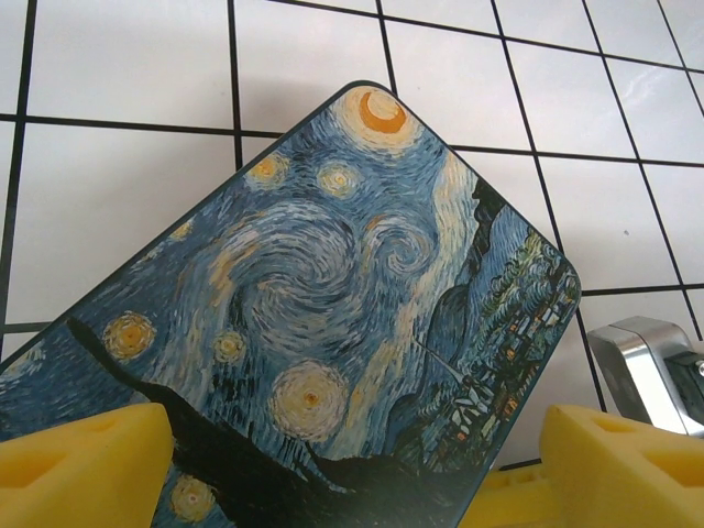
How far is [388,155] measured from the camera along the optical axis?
0.544 ft

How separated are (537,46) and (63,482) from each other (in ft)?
1.274

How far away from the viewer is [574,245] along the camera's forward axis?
28.4cm

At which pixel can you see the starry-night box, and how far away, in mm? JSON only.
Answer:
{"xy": [330, 297], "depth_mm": 143}

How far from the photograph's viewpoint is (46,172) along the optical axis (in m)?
0.199

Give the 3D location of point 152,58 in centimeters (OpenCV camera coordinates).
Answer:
(-10.7, -11.2, 23.3)

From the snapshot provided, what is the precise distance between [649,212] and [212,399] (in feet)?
1.088

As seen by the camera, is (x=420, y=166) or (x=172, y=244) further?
(x=420, y=166)

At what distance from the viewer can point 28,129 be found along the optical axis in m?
0.202

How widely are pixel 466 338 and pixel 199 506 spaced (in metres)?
0.098

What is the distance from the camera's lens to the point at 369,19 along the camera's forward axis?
29.0 centimetres

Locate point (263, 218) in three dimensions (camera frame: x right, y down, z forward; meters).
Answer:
(-0.028, -0.016, 0.144)

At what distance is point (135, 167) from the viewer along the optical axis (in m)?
0.212

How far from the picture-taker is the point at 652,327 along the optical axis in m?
0.168

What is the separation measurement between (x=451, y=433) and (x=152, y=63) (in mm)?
233

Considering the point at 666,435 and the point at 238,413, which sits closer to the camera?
the point at 666,435

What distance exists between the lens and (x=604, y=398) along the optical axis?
0.254 metres

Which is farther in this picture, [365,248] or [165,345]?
[365,248]

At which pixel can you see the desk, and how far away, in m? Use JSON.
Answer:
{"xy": [110, 66], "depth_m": 0.224}
